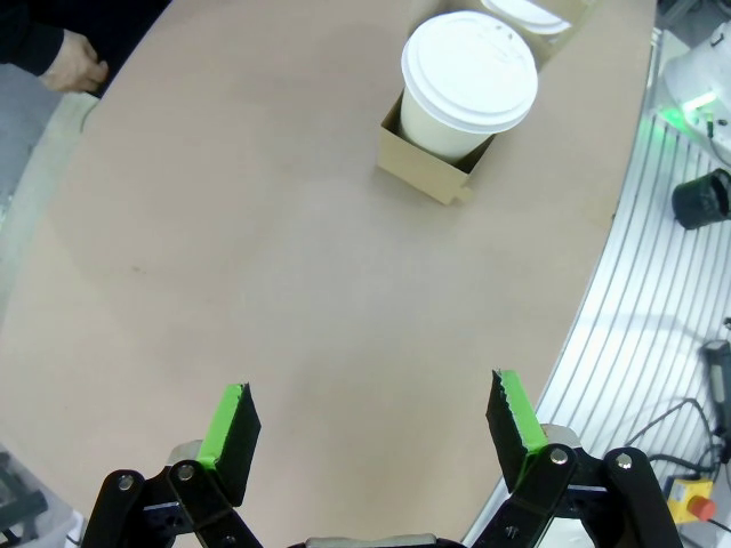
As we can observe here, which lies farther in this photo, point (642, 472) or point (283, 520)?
point (283, 520)

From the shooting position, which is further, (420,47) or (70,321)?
(70,321)

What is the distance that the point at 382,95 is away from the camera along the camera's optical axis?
0.411m

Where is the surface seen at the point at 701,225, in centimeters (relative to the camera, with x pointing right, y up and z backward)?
(55.3, 9.0, -51.7)

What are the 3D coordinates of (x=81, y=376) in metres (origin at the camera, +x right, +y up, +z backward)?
(-0.324, -0.110, -0.387)

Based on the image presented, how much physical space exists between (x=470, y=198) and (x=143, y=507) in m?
0.385

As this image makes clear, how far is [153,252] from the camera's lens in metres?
0.397

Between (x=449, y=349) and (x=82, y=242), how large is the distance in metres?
0.421

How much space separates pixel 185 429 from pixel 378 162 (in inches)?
13.37

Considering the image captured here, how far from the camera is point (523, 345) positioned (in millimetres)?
393

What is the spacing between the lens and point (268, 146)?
406mm

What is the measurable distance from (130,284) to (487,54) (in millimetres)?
396

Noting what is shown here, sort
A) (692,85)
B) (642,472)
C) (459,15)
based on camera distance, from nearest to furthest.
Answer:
(642,472)
(459,15)
(692,85)

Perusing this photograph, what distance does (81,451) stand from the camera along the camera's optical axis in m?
0.380

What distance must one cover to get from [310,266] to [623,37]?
0.526 meters

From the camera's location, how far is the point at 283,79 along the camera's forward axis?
412 millimetres

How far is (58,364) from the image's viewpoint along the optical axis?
1.270 ft

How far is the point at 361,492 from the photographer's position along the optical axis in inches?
15.00

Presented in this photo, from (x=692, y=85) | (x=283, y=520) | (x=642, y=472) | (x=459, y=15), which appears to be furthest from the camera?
(x=692, y=85)

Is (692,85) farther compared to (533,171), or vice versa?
(692,85)

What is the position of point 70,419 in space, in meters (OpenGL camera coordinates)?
(-0.349, -0.165, -0.382)

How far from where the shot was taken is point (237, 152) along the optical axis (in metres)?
0.406

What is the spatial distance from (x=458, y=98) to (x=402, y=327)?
9.13 inches
